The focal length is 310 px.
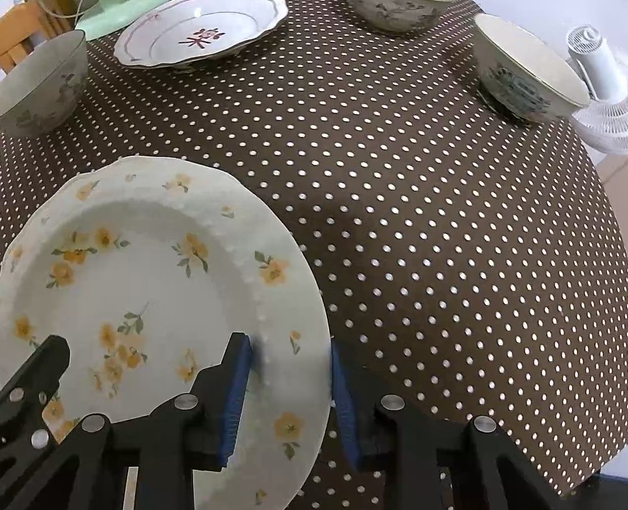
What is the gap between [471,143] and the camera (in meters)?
0.21

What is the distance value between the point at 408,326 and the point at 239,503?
123 millimetres

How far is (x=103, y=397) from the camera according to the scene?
12.4cm

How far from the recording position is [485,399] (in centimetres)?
14.9

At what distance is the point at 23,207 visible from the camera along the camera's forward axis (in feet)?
0.57

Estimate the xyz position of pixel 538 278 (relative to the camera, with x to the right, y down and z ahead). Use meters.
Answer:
(0.160, 0.015, 0.177)

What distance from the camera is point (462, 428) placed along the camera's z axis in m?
0.07

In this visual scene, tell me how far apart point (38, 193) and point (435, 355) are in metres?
0.32

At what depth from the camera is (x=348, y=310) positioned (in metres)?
0.16

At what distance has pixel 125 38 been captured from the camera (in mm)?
212

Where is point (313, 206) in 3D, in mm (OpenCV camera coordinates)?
(0, -29, 184)

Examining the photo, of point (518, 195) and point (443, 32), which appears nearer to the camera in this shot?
point (518, 195)

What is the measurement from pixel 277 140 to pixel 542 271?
211 millimetres

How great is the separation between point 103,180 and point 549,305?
29.3cm

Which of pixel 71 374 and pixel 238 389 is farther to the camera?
pixel 71 374

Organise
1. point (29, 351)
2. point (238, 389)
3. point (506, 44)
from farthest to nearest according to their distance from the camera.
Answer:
1. point (506, 44)
2. point (29, 351)
3. point (238, 389)

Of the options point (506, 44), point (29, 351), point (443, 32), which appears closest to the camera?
point (29, 351)

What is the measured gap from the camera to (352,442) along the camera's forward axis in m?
0.07

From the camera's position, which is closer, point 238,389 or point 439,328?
point 238,389

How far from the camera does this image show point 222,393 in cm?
8.0

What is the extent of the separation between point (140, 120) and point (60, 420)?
0.23m

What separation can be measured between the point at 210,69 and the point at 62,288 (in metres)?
0.22

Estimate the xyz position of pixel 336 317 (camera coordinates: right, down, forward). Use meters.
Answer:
(0.012, 0.033, 0.162)
